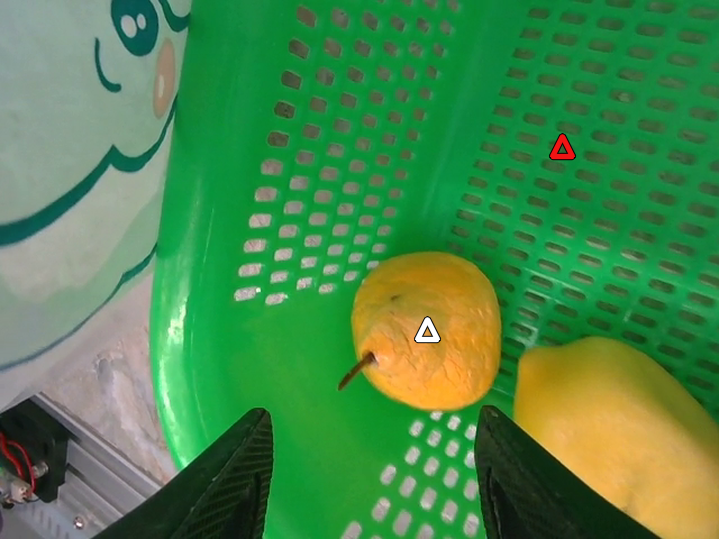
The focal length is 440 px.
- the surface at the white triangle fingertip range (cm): 4.6
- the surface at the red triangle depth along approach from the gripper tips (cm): 8.7
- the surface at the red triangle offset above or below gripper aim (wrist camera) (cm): up: 4.5
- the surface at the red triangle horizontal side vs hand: right
